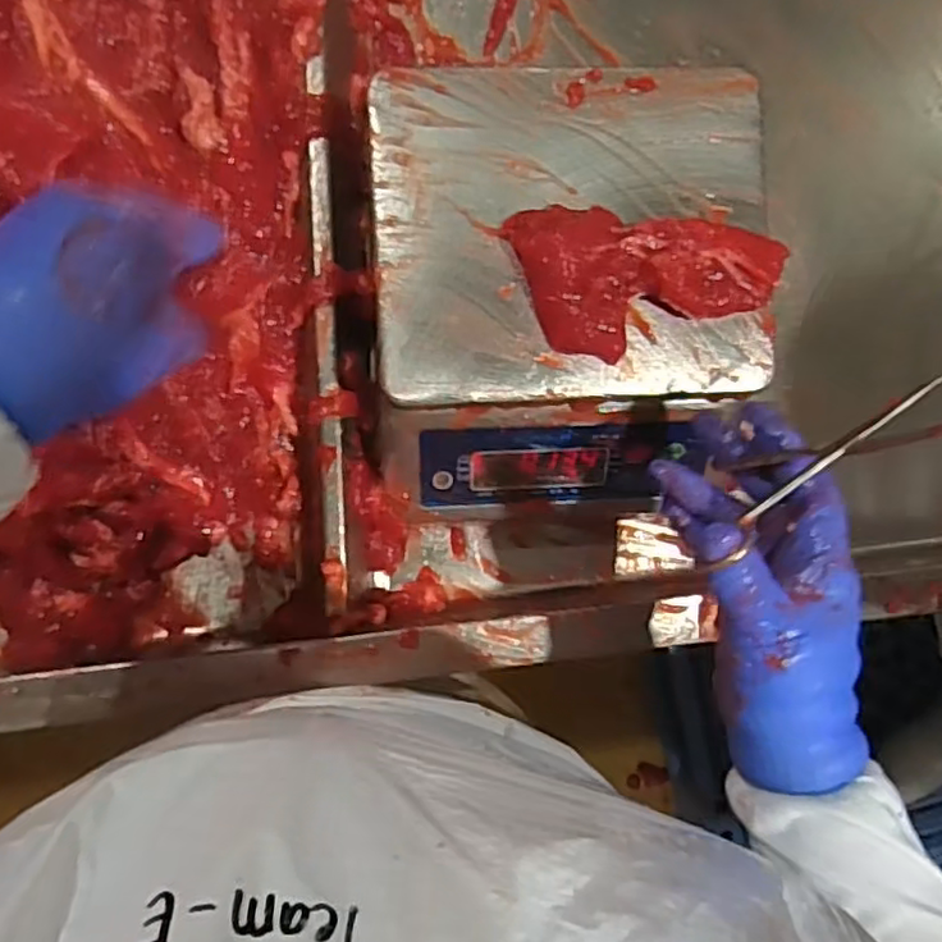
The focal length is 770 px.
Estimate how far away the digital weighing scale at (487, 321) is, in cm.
48.2
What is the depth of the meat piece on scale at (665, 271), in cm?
42.2
